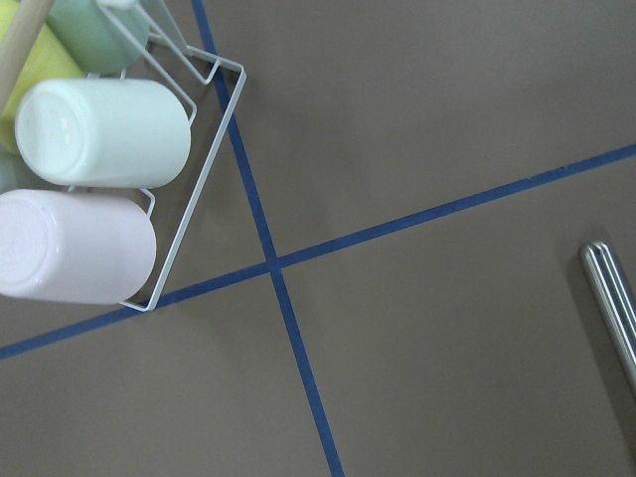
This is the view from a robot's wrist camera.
**Question:** If you stretched a string from the surface at <51, 192> straight to the surface at <137, 168>, how long would it be (inches)? Spell it out.
**Answer:** Two inches

**Question:** Where along the depth axis is the surface at <367, 424>, counting from the camera (inches)? Spell it out.
**Answer:** Fifteen inches

**Question:** Tell me the distance from the viewpoint to the surface at <421, 93>. (in inches) Spell it out.
**Answer:** Sixteen inches

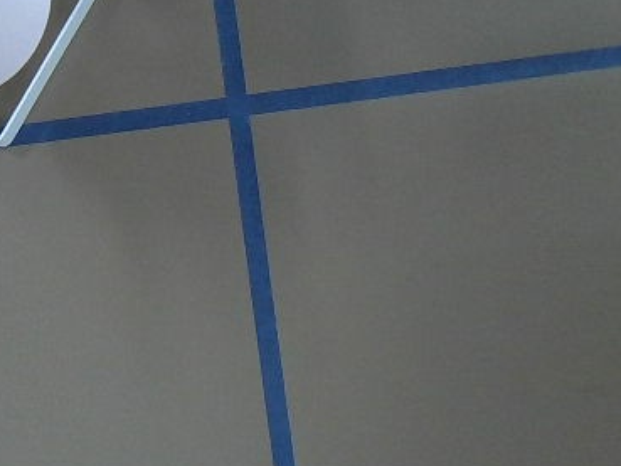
**Question:** If you stretched a string from the surface at <583, 133> straight to the surface at <197, 416>, how long would it be (inches)? Spell it out.
**Answer:** Nine inches

**Question:** Where along the depth axis is the surface at <293, 4>, counting from the camera (inches)? Spell it out.
**Answer:** Fifteen inches

**Question:** Tell me the distance from the viewpoint to the surface at <583, 133>. (in inches) Spell it out.
**Answer:** Fifteen inches

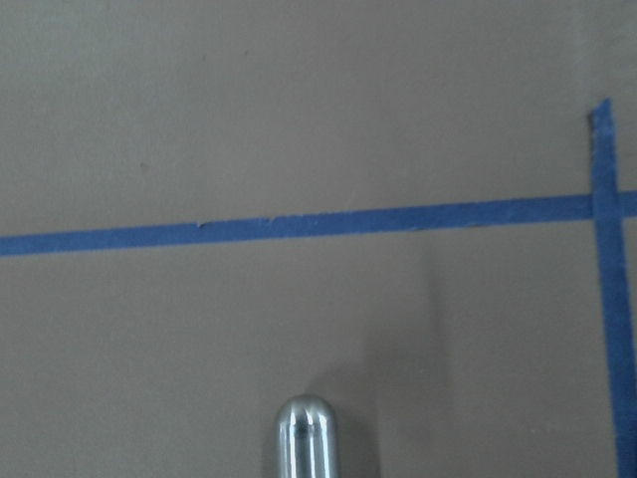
**Question:** If you stretched a string from the surface at <80, 80> straight to the surface at <296, 80>, how long would it be (inches)? Spell it out.
**Answer:** Four inches

**Question:** Where along the depth axis is the surface at <459, 179>, counting from the camera (inches)? Spell it out.
**Answer:** Seven inches

**Question:** Tell me the distance from the viewpoint to the surface at <15, 252>. (in inches) Spell it out.
**Answer:** Nine inches

